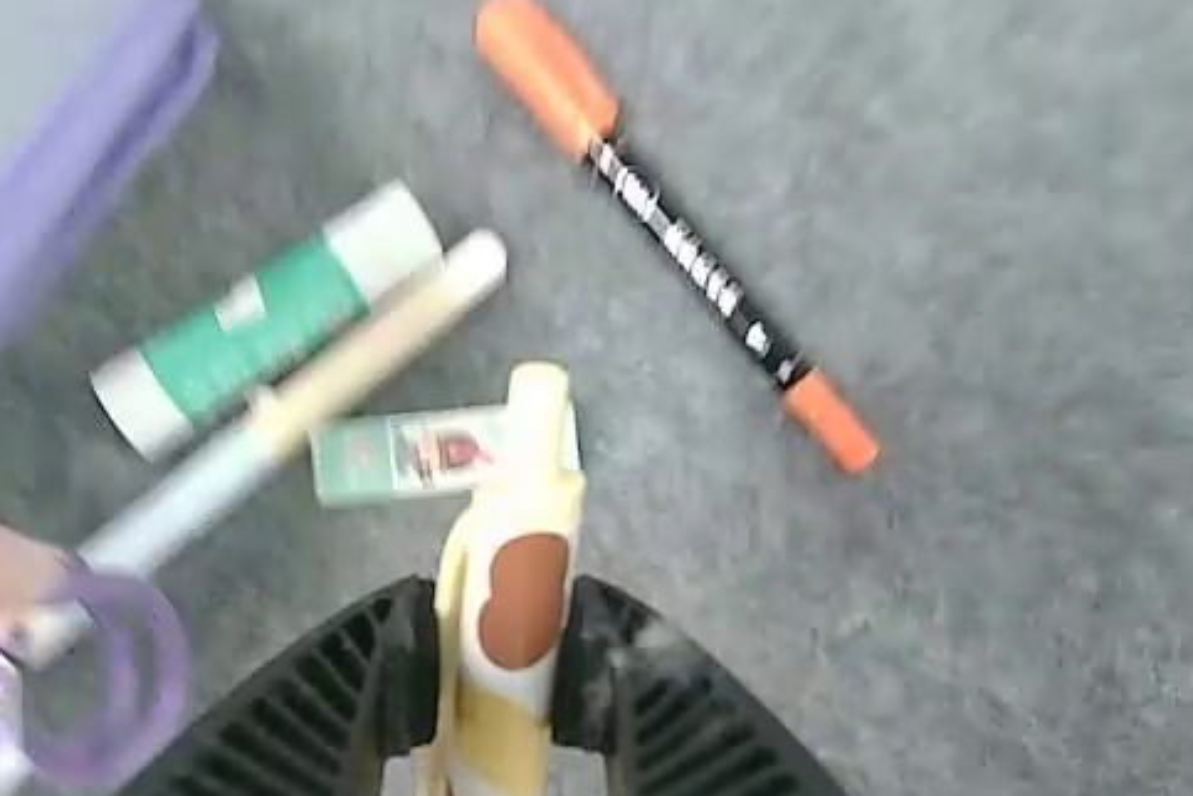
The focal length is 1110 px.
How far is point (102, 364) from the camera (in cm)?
25.8
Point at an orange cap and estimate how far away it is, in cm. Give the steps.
Location: (529, 48)
Edges: (487, 0), (604, 137)
Apparent size = sqrt((604 - 487)^2 + (137 - 0)^2) = 180 px
Physical size ≈ 4.2 cm
Distance from the camera = focal length * physical size / apparent size = 1110 * 4.2 / 180 = 25.9 cm
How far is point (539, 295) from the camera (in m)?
0.269
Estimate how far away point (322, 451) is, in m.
0.246
